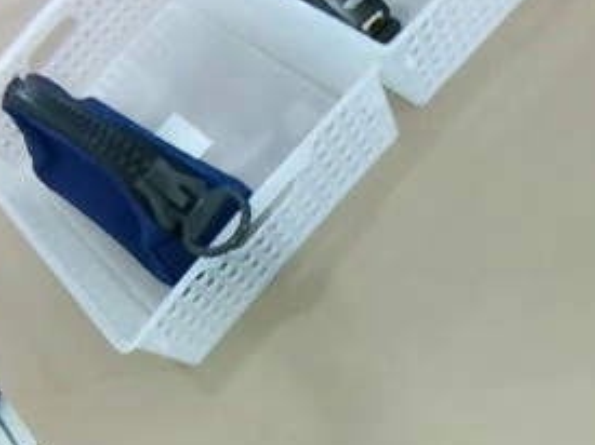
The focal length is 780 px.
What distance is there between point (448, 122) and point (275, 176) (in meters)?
0.126

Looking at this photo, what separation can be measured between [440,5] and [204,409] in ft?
0.897

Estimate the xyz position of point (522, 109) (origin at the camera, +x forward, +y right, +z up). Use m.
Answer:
(0.462, 0.134, 0.071)

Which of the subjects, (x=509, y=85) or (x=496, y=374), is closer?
(x=496, y=374)

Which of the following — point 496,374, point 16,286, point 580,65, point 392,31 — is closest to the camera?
point 496,374

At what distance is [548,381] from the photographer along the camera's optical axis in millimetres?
385

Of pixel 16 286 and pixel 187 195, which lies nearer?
pixel 187 195

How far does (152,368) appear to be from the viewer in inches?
19.32

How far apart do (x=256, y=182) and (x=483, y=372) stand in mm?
200

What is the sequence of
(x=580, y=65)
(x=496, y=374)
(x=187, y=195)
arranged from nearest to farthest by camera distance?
(x=496, y=374) → (x=187, y=195) → (x=580, y=65)

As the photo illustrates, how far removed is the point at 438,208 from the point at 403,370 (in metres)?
0.099

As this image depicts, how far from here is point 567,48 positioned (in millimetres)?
467

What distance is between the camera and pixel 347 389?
0.429 m

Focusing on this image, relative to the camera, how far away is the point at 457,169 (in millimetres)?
461

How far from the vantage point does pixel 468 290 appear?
425 mm

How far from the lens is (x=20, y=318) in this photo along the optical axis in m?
0.561

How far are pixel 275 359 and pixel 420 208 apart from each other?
123mm

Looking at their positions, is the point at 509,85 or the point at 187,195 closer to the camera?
the point at 187,195

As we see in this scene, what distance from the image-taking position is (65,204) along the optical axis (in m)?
0.586

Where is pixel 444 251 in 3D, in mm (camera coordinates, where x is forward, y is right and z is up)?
(442, 83, -16)

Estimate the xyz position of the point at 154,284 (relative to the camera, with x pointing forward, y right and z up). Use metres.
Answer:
(0.516, -0.095, -0.039)

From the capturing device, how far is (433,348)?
16.49 inches

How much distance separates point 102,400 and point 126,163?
16.0cm
